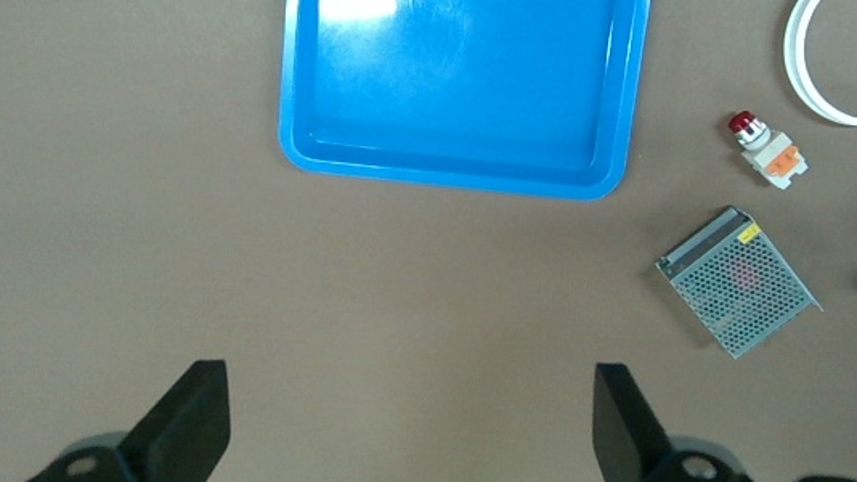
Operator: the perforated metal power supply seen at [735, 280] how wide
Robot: 3.8 inches
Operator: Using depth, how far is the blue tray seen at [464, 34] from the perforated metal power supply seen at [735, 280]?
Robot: 14.0 inches
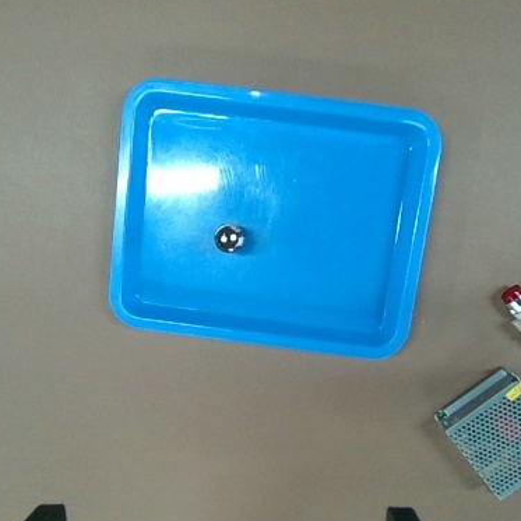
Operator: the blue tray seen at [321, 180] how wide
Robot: 13.0 inches
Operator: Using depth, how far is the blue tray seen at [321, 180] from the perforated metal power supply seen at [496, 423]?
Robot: 13.0 inches
